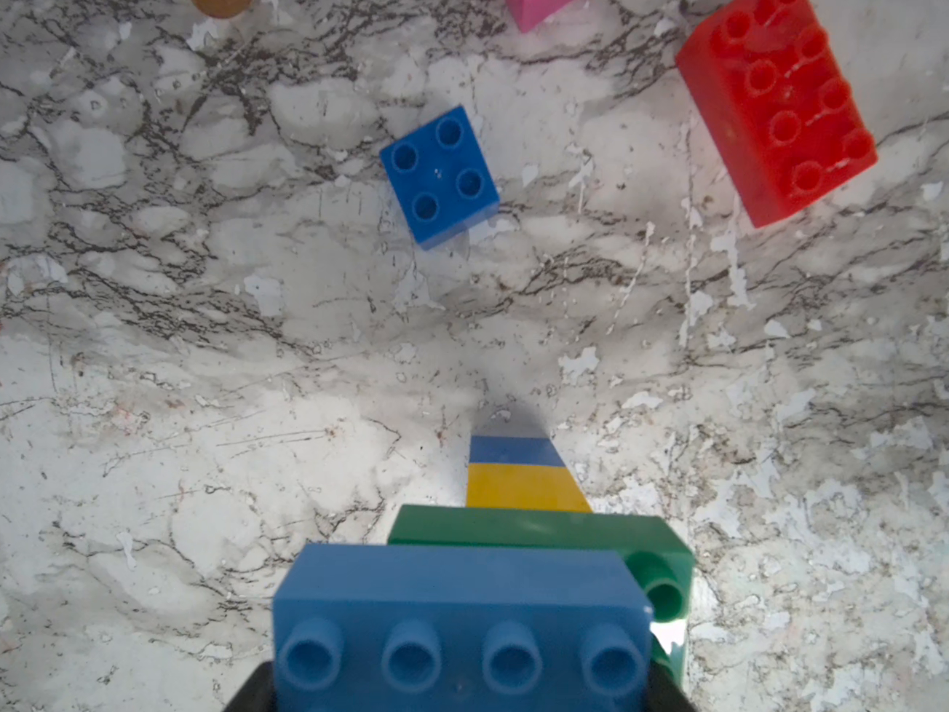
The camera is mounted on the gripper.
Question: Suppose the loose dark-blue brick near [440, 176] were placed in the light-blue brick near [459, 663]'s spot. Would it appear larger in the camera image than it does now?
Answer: Yes

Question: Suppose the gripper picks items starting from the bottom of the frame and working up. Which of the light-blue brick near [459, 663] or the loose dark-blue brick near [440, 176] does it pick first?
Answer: The light-blue brick

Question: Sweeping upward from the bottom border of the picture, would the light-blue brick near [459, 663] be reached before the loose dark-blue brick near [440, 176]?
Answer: Yes

